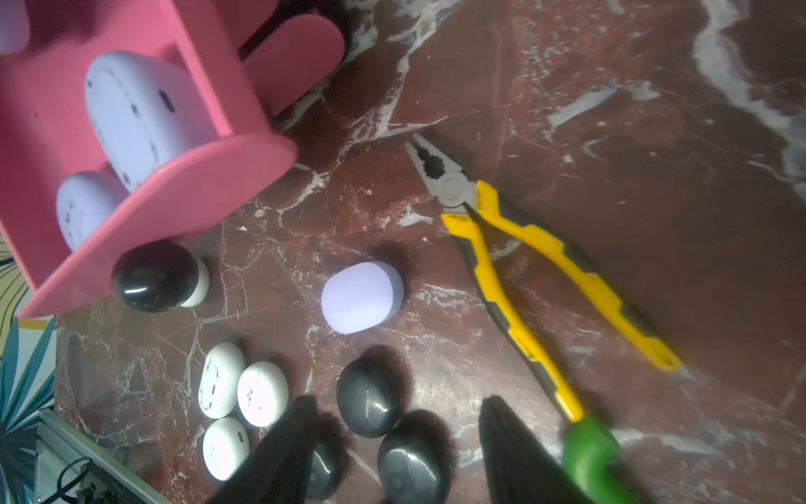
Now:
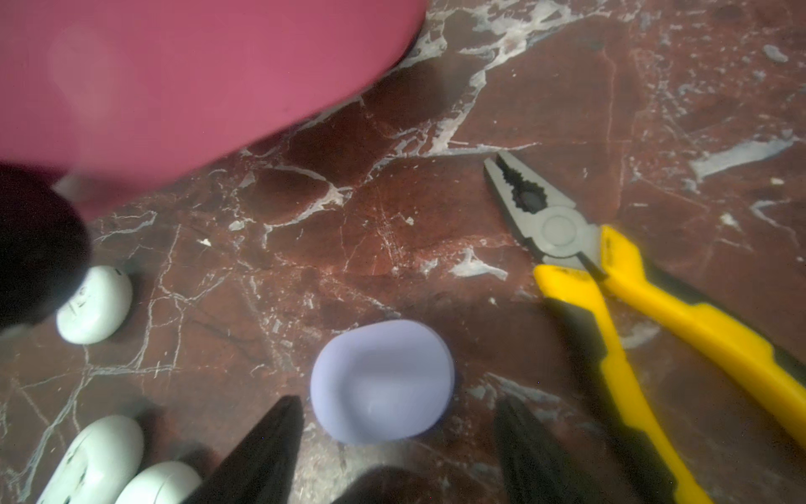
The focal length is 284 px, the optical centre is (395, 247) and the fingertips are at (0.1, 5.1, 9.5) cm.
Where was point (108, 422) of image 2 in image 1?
[220, 346]
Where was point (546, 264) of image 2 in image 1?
[445, 213]
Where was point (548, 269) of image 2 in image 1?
[445, 216]
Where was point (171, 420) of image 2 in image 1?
[254, 341]
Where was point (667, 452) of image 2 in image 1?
[508, 311]
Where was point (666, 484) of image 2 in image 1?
[507, 326]
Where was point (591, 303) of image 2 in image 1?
[470, 234]
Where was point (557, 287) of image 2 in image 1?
[451, 227]
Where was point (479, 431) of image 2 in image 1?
[423, 317]
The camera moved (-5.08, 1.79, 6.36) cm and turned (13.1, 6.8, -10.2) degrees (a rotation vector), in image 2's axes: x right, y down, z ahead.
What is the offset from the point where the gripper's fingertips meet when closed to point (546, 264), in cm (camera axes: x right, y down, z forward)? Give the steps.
Same point in image 1: (445, 213)
Lens distortion: small
Corrected for the turn = (445, 213) rotated by (-13.1, -6.8, 10.2) degrees = (410, 284)
Disparity in x = 410 − 546 = -136 px
Pixels from centre = 410 − 395 = 15 px
Depth = (focal length × move right − pixels from centre × move ahead) ÷ disparity = (284 × (-5.08) − 15 × 6.36) ÷ (-136) = (-1442.72 − 95.4) ÷ (-136) = -1538.12 ÷ (-136) = 11.3 cm
Right of the camera = (x − centre x) × depth ÷ focal length = (546 − 395) × 11.3 ÷ 284 = 6.0 cm
Down from the camera = (y − centre y) × depth ÷ focal length = (264 − 247) × 11.3 ÷ 284 = 0.7 cm
Offset = (right, down, depth) − fingertips = (6.0, 0.7, 11.3) − (0.1, 5.1, 9.5) = (5.9, -4.4, 1.8) cm
Between the fingers? no
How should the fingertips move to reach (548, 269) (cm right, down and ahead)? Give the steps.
Same point in image 1: (445, 216)
Lens distortion: small
Corrected for the turn = (445, 216) rotated by (-13.1, -6.8, 10.2) degrees = (410, 287)
Disparity in x = 410 − 548 = -138 px
Pixels from centre = 410 − 395 = 15 px
Depth = (focal length × move right − pixels from centre × move ahead) ÷ disparity = (284 × (-5.08) − 15 × 6.36) ÷ (-138) = (-1442.72 − 95.4) ÷ (-138) = -1538.12 ÷ (-138) = 11.1 cm
Right of the camera = (x − centre x) × depth ÷ focal length = (548 − 395) × 11.1 ÷ 284 = 6.0 cm
Down from the camera = (y − centre y) × depth ÷ focal length = (269 − 247) × 11.1 ÷ 284 = 0.9 cm
Offset = (right, down, depth) − fingertips = (6.0, 0.9, 11.1) − (0.1, 5.1, 9.5) = (5.9, -4.2, 1.6) cm
Between the fingers? no
